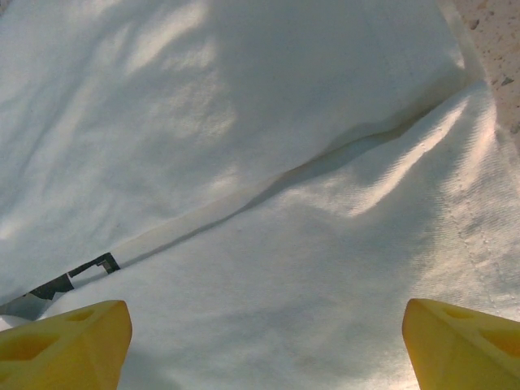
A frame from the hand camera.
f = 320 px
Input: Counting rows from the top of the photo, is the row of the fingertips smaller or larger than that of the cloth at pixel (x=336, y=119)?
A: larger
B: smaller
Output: A
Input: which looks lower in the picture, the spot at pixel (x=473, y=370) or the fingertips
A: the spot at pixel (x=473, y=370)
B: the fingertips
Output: A
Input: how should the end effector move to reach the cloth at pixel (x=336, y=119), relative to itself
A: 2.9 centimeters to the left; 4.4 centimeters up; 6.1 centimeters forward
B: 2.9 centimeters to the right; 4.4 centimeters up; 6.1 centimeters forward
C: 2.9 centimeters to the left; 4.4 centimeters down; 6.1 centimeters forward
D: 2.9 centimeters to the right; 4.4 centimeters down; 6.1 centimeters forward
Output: B
